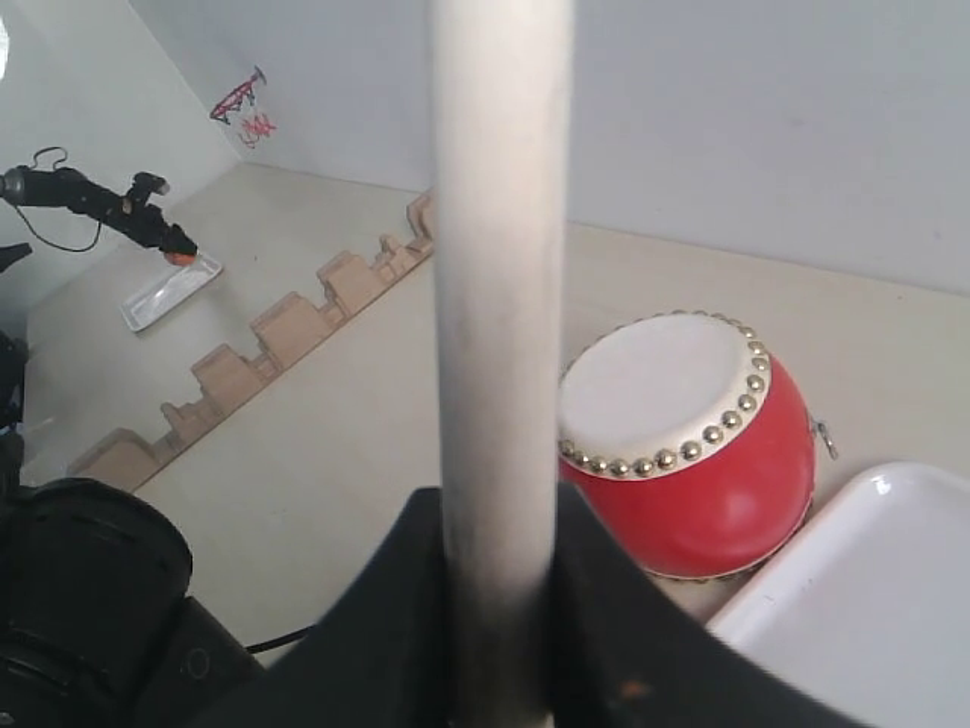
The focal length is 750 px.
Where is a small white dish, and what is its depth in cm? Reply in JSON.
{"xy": [165, 288], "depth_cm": 134.1}
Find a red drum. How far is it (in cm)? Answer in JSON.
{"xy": [681, 439], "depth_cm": 35.5}
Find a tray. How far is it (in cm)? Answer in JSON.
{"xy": [864, 607], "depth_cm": 36.1}
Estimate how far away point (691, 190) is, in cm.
62.3
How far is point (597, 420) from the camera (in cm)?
38.8
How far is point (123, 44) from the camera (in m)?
1.624
